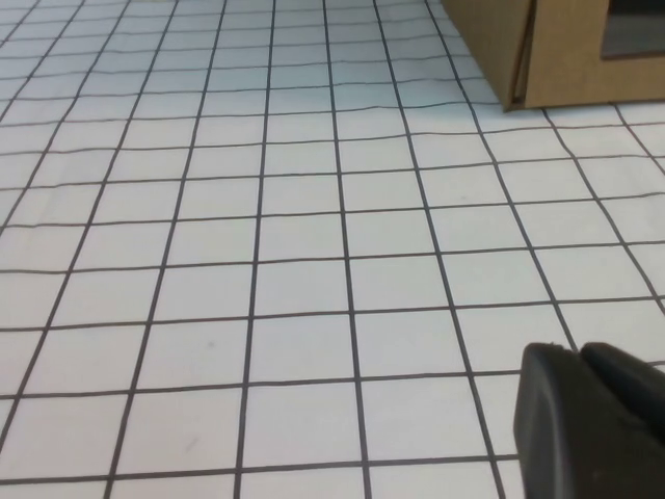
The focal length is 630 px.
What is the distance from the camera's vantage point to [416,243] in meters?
0.334

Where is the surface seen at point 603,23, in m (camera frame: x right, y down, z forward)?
(0.166, -0.144, 0.394)

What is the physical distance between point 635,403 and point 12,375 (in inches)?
10.38

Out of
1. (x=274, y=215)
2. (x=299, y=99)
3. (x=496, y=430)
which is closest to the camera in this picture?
(x=496, y=430)

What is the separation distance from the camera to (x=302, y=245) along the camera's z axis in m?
0.336

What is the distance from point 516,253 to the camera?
32.5 centimetres

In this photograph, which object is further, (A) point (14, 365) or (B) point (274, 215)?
(B) point (274, 215)

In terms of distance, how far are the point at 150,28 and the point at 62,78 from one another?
0.353ft

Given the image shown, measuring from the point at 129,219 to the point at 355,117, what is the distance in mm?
169

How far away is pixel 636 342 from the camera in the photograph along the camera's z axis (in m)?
0.278

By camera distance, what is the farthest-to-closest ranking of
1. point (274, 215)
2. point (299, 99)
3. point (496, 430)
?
point (299, 99) → point (274, 215) → point (496, 430)

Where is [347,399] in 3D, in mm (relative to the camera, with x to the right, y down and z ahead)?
(5, 59, 261)

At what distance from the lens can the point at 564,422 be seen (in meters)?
0.087

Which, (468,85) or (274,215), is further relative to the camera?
(468,85)

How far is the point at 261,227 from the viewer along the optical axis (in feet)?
1.149

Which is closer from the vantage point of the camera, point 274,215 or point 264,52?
point 274,215

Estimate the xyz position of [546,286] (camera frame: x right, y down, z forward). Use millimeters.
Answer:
(102, 15, 306)

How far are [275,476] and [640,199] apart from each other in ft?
0.826

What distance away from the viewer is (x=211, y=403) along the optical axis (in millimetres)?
263

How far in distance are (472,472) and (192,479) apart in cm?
10.4

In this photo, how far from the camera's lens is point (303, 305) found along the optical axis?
0.303m

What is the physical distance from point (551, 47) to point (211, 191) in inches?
9.08

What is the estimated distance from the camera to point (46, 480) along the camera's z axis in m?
0.240
